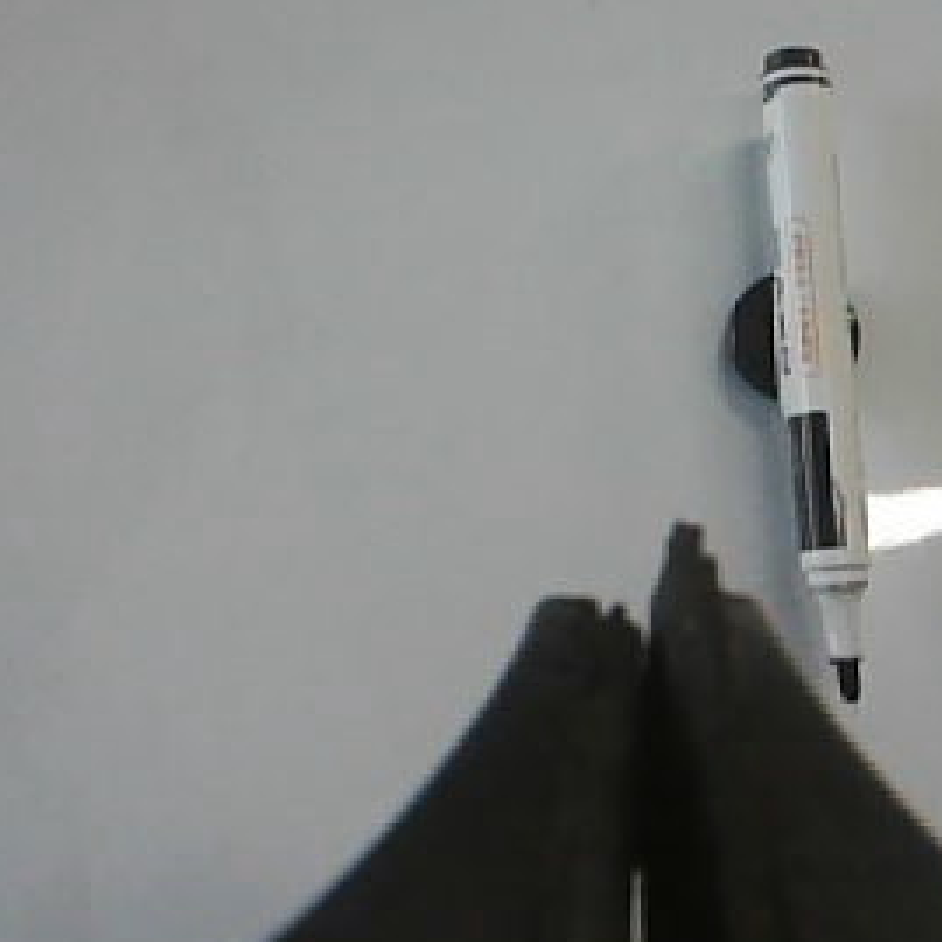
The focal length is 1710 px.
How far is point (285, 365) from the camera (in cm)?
38.4
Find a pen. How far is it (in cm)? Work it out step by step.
Position in the image: (817, 355)
Endpoints: (789, 46), (841, 696)
Size in pixels = √((841 − 789)² + (696 − 46)²) = 652 px
Real size ≈ 13.8 cm
Distance = focal length × real size / size in pixels = 1710 × 13.8 / 652 = 36.2 cm
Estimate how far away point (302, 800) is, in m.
0.364
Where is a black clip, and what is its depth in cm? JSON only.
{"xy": [747, 341], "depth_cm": 37.9}
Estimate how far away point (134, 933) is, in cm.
35.9
